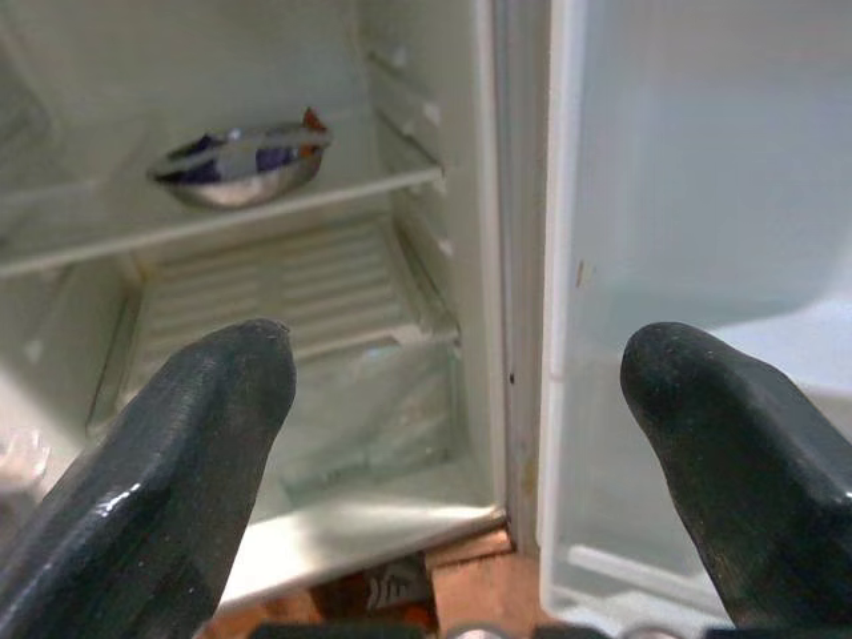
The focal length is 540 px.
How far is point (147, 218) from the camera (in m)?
0.458
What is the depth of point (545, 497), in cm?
42.3
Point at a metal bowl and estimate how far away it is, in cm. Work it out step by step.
Position in the image: (238, 159)
Edge pixels: (164, 186), (328, 145)
Apparent size = √((328 - 164)² + (186 - 145)²) = 169 px
True size ≈ 14.4 cm
Depth = focal length · true size / apparent size = 540 · 14.4 / 169 = 46.0 cm
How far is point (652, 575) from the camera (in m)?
0.451
